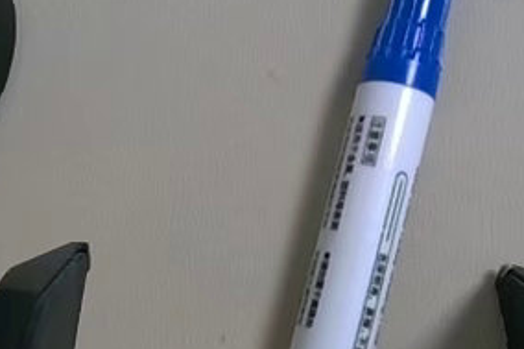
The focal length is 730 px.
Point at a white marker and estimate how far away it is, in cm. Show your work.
Position in the image: (360, 259)
Edges: (319, 239), (395, 259)
Apparent size = √((395 − 319)² + (259 − 239)²) = 79 px
Actual size ≈ 1.4 cm
Distance from the camera = focal length × actual size ÷ apparent size = 730 × 1.4 ÷ 79 = 12.9 cm
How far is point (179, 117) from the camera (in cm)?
14.6
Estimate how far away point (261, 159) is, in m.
0.142
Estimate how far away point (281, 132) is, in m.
0.142
